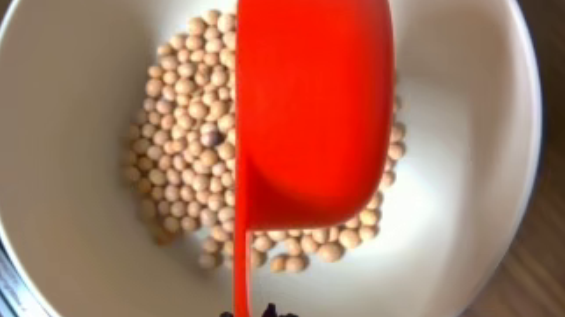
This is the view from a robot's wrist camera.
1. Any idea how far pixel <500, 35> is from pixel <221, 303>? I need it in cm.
13.1 centimeters.
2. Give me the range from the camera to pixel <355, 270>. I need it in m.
0.211 meters.
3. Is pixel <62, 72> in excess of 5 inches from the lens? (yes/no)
Yes.
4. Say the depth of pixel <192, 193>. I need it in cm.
22.5 centimeters.
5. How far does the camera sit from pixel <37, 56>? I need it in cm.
18.9 centimeters.
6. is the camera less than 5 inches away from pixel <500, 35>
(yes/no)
No.
